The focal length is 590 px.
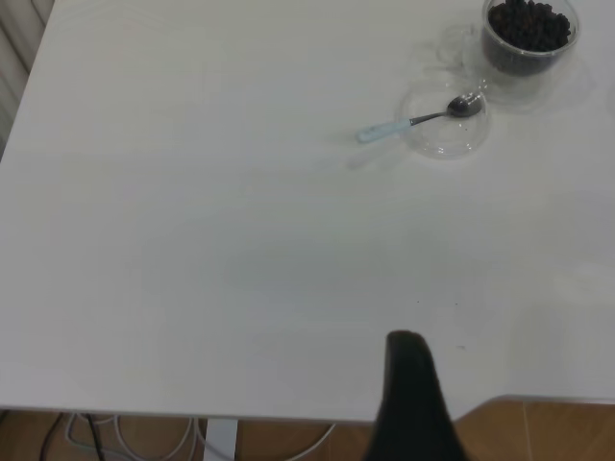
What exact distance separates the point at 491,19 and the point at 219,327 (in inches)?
13.94

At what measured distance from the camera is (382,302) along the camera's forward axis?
1.585ft

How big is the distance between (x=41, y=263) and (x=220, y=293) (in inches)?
5.97

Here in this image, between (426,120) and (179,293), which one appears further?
(426,120)

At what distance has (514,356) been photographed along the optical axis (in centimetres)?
46.4

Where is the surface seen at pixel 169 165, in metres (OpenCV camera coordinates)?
(-0.132, -0.066, 0.537)

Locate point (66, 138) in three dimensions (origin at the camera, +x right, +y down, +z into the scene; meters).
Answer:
(-0.228, -0.091, 0.549)

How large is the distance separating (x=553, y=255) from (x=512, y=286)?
4.7cm

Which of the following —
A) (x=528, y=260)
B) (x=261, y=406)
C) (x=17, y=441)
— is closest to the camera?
(x=261, y=406)

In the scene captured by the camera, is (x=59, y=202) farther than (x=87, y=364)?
Yes

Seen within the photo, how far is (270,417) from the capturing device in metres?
0.442

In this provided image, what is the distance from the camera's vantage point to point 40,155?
1.773 ft

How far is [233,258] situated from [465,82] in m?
0.289

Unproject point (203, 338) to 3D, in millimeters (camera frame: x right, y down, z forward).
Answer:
(-88, 80, 468)

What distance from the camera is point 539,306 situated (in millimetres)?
482

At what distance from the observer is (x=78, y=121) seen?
21.94 inches

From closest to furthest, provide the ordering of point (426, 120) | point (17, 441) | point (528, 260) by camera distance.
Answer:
point (528, 260) < point (426, 120) < point (17, 441)

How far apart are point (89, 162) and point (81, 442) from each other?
1.065m

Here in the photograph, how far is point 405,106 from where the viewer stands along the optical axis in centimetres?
56.9

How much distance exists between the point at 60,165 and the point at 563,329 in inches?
17.90

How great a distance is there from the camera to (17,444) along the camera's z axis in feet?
4.538

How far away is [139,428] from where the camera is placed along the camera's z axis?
4.600ft

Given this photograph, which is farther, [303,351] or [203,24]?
[203,24]
